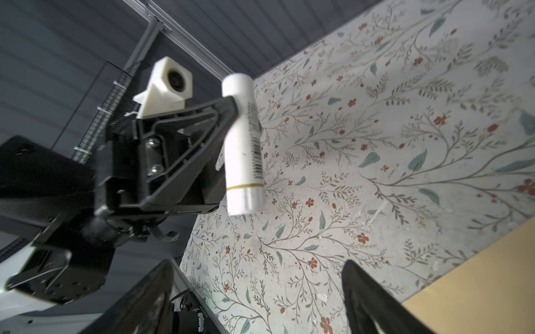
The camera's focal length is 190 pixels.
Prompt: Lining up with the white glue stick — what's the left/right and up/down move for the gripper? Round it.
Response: 1 cm left, 4 cm up.

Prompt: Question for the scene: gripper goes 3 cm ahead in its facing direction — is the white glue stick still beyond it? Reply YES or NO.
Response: YES.

